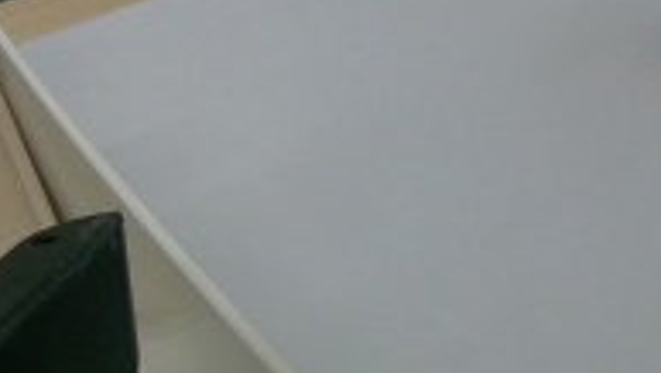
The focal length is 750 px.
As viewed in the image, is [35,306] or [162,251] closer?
[35,306]

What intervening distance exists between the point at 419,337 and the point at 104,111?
0.188 metres

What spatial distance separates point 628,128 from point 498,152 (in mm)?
65

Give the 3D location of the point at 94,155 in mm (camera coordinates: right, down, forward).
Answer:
(-52, -7, 168)

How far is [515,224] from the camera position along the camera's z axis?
281mm

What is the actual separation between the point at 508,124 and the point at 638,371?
134 mm

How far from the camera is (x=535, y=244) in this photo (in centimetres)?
27.3

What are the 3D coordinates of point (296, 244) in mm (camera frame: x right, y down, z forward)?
(-12, 22, 277)

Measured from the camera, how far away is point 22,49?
39.6 centimetres

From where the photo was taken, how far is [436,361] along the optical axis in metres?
0.235

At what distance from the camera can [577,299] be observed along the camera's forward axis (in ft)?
0.829

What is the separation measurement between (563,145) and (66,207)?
0.666ft

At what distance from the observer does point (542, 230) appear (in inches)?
10.95

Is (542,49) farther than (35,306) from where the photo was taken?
Yes

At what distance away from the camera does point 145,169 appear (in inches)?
12.34

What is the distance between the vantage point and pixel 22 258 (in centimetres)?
8.6

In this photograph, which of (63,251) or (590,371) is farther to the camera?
(590,371)

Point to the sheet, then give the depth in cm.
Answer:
(614, 107), 33.7 cm
